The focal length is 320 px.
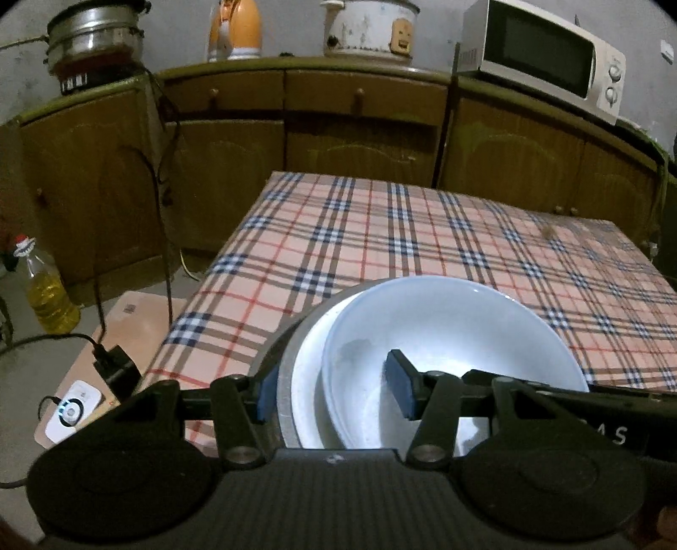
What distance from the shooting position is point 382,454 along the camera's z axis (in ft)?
0.20

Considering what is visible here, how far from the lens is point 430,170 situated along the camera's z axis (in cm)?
72.0

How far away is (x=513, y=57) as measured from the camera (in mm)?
548

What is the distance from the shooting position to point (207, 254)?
0.97 m

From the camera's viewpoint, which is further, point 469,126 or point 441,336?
point 469,126

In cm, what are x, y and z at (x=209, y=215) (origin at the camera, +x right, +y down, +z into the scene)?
(-38.6, -22.0, 87.3)

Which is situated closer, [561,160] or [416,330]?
[416,330]

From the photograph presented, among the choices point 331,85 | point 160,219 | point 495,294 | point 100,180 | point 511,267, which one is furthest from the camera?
point 160,219

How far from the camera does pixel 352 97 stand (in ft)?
2.03

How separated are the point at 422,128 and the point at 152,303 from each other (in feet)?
2.23

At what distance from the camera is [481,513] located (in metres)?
0.04

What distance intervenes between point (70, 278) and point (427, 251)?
3.438 ft

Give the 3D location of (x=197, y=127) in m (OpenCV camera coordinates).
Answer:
(-0.379, -0.436, 0.713)

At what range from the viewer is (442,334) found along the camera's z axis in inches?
6.94

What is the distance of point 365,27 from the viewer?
62.1 centimetres

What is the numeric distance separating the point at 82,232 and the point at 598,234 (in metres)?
1.42

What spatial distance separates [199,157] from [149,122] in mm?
202

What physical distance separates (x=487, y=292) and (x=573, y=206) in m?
0.80

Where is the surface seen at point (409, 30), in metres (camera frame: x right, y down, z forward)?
(0.200, -0.721, 0.644)

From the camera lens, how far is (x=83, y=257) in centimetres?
75.4

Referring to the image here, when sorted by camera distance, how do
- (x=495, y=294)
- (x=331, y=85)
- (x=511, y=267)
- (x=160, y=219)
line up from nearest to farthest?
(x=495, y=294), (x=511, y=267), (x=331, y=85), (x=160, y=219)

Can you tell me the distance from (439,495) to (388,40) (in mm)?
932

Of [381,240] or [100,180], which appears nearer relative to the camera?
[381,240]
